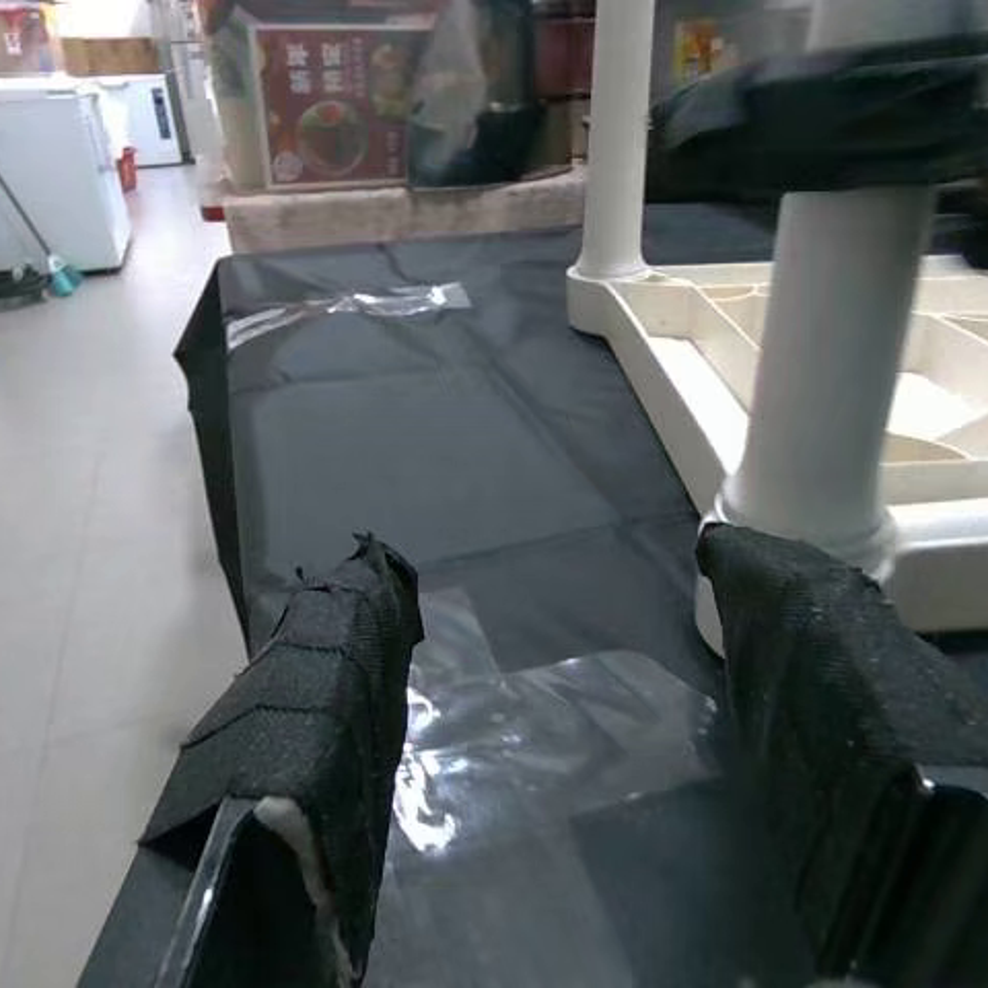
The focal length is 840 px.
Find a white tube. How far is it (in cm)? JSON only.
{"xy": [620, 60], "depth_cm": 45.2}
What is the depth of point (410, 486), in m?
0.353
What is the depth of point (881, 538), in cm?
23.4
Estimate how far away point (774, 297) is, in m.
0.211
